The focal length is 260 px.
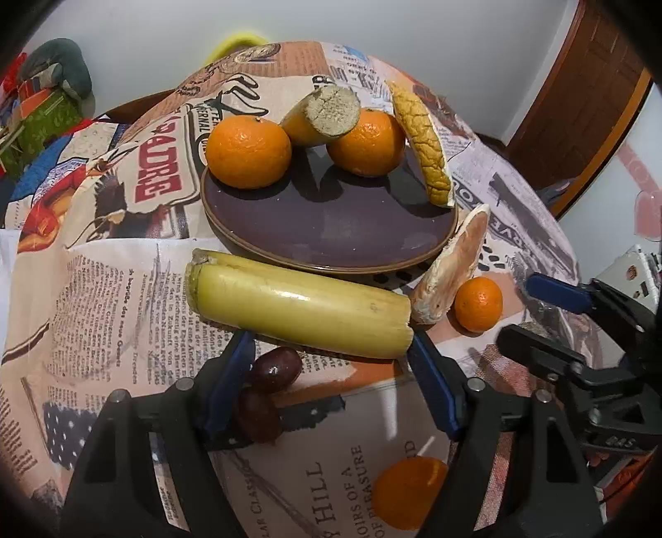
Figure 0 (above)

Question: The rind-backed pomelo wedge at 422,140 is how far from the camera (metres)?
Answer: 0.145 meters.

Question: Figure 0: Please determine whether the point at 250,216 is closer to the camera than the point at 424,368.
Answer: No.

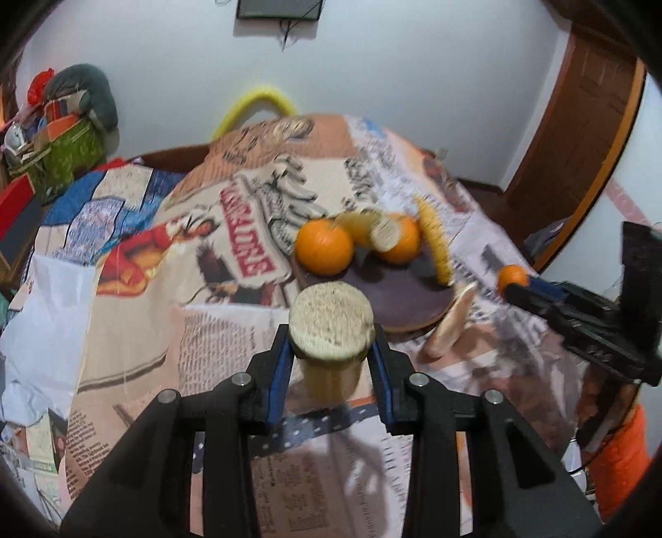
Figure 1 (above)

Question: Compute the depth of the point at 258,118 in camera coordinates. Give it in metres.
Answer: 1.179 meters.

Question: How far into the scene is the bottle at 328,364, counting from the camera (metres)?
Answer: 0.101 meters.

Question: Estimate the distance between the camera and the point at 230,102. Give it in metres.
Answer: 1.069 meters.

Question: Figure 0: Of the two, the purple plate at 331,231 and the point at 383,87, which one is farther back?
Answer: The point at 383,87.

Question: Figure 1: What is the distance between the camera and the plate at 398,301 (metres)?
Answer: 0.269 meters.

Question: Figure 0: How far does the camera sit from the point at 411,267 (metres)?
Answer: 0.162 meters.

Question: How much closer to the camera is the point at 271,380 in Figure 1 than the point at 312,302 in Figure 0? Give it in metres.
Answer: 0.026 meters.

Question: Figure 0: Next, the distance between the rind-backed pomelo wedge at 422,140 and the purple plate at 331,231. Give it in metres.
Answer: 0.087 meters.

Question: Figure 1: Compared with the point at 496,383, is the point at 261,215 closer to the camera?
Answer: No.

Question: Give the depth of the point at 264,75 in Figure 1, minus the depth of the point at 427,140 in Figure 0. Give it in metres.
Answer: 0.861 meters.

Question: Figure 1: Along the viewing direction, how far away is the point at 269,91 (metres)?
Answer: 1.075 meters.

